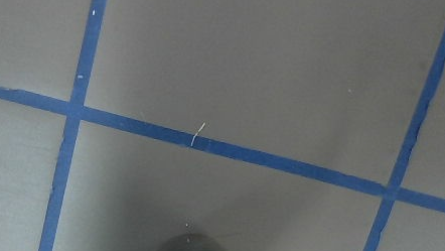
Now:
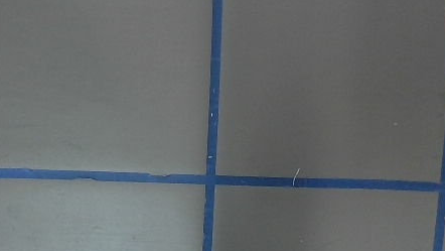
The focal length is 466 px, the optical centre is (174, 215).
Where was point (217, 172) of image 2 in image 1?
[87, 103]
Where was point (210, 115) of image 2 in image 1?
[91, 12]
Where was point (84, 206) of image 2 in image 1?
out of view
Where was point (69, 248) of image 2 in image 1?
out of view
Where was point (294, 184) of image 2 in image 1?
[192, 144]
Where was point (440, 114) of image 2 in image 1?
[412, 91]
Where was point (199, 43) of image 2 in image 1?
out of view
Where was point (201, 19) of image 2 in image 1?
out of view
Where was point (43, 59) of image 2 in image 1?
out of view
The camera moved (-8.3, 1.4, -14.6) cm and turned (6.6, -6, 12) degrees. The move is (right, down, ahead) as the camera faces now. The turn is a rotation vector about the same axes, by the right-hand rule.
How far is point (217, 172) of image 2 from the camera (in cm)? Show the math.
In image 1: (87, 103)
Lens distortion: small
Corrected for the turn = (87, 103) rotated by (-6.6, 6, -12) degrees = (122, 174)
Disparity in x = 122 - 217 = -95 px
Pixels from centre = 122 - 174 = -52 px
Depth = (focal length * move right - pixels from centre * move ahead) / disparity = (466 * (-8.3) - (-52) * (-14.6)) / (-95) = (-3867.8 - 759.2) / (-95) = -4627 / (-95) = 48.7 cm
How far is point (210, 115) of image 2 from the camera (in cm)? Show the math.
In image 1: (91, 12)
Lens distortion: small
Corrected for the turn = (91, 12) rotated by (-6.6, 6, -12) degrees = (110, 91)
Disparity in x = 110 - 210 = -100 px
Pixels from centre = 110 - 174 = -64 px
Depth = (focal length * move right - pixels from centre * move ahead) / disparity = (466 * (-8.3) - (-64) * (-14.6)) / (-100) = (-3867.8 - 934.4) / (-100) = -4802.2 / (-100) = 48.0 cm
